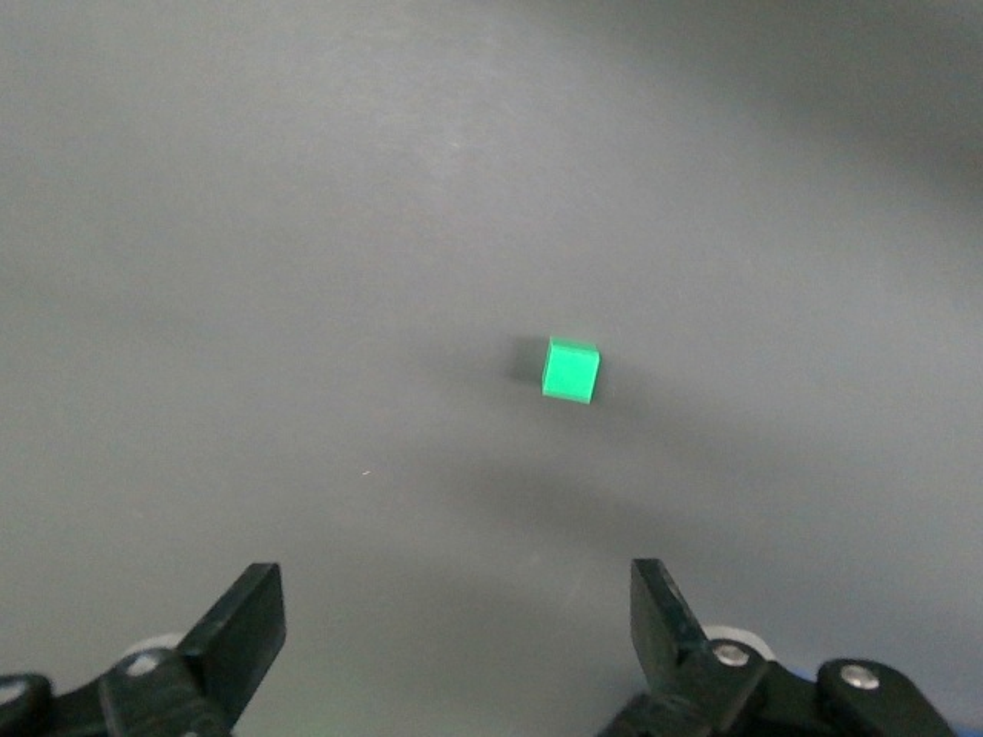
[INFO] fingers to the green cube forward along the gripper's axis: 11.3 inches
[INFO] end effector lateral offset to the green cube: 2.6 inches to the right
